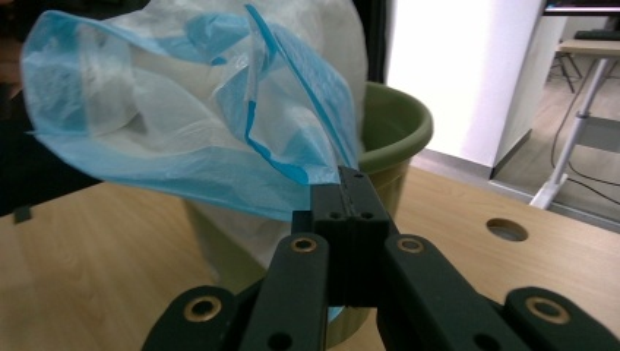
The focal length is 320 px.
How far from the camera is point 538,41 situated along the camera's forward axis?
150.7cm

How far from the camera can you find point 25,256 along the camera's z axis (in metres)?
0.395

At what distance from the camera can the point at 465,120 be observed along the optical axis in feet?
5.609

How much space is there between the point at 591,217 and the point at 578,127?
411 mm

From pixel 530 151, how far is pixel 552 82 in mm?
2150

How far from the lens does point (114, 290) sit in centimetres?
34.4

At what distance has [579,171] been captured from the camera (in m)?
1.784

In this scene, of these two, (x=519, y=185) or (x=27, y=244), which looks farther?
(x=519, y=185)

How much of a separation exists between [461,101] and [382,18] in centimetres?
60.6

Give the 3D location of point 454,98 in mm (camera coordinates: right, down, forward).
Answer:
(782, -413, 1712)

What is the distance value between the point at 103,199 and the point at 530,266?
0.604 metres

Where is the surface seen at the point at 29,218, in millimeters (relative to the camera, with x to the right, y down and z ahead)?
(-411, 64, 464)

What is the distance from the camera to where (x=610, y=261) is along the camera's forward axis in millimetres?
368

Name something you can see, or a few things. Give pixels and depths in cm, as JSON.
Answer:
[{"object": "bucket", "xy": [395, 132], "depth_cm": 29.3}, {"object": "blue-edged bag", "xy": [182, 110], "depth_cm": 14.4}]

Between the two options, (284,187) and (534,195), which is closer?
(284,187)

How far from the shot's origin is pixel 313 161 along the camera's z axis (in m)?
0.112

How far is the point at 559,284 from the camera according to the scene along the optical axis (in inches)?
13.30

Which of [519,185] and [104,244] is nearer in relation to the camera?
[104,244]
